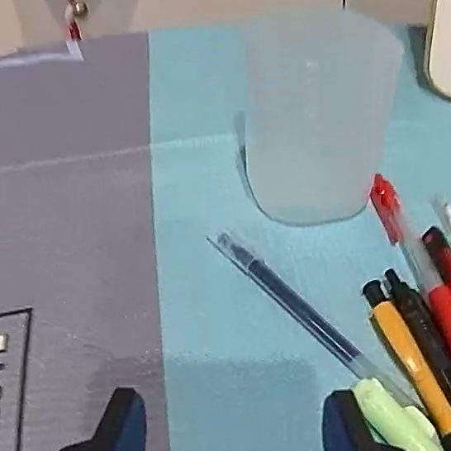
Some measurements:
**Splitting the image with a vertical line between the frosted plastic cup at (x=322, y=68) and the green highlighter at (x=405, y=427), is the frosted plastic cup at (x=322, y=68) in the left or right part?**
left

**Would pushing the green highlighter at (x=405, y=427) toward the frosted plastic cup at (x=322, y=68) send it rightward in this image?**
no

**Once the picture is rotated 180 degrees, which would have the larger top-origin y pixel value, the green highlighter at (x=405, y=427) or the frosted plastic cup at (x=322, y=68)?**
the frosted plastic cup

